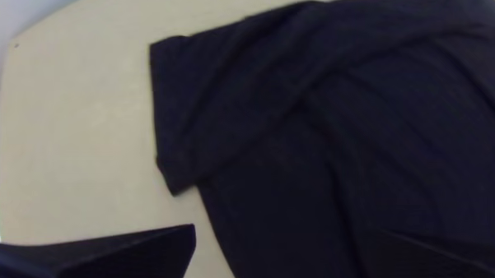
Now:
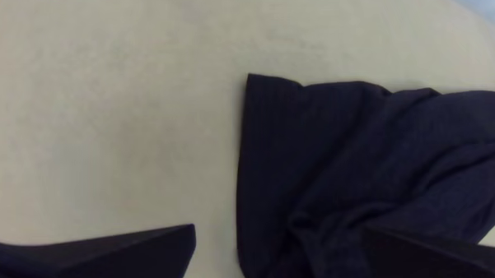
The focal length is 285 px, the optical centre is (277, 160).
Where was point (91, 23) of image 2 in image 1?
[66, 55]
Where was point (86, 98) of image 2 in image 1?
[65, 93]
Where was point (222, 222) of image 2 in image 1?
[147, 140]
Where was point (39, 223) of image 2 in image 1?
[39, 173]
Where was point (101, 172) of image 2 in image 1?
[74, 130]
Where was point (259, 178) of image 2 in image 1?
[168, 103]
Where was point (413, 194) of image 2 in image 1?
[326, 86]
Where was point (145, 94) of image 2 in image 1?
[97, 80]
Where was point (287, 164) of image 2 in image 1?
[187, 88]
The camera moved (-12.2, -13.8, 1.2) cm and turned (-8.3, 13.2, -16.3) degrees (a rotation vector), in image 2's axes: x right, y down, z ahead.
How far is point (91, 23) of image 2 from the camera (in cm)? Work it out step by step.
Match in image 1: (66, 55)
Lens distortion: too large to triangulate
Depth ≈ 17.0 cm
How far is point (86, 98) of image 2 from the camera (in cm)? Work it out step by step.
Match in image 1: (65, 93)
Lens distortion: too large to triangulate
Depth ≈ 16.7 cm
